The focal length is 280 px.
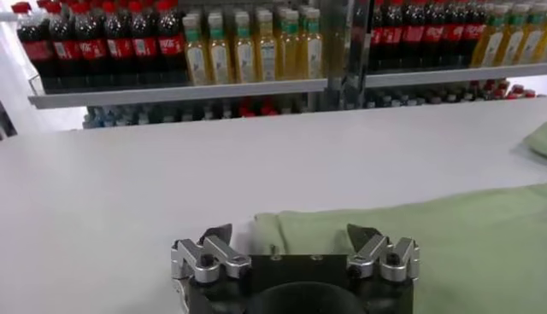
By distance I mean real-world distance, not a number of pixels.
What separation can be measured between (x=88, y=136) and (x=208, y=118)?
64.2cm

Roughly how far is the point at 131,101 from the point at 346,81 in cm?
64.9

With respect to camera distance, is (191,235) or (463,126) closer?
(191,235)

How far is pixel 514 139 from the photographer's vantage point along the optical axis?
1.202ft

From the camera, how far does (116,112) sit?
1.058m

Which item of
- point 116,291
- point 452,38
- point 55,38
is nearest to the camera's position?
point 116,291

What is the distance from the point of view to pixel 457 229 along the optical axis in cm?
23.3

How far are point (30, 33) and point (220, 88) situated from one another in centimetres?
51.6

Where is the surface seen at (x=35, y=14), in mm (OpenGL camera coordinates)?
(-654, 405, -769)

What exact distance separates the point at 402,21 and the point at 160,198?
92.1 centimetres

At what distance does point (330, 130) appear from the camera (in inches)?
15.52

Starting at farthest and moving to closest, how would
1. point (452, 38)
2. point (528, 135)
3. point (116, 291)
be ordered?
point (452, 38), point (528, 135), point (116, 291)

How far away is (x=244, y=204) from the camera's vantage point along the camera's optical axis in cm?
26.4

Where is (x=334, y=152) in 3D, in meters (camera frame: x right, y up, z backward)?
(0.075, 0.011, -0.345)

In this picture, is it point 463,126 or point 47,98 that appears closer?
point 463,126

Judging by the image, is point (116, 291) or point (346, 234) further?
point (346, 234)

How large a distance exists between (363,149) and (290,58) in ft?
2.029

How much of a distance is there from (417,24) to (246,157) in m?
0.845

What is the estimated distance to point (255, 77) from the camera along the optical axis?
2.920 ft

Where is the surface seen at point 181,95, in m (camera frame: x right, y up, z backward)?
(-0.281, 0.200, -0.861)

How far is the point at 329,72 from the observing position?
0.885 metres

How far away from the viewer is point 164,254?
0.704 feet

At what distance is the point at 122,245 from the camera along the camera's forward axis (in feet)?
0.733
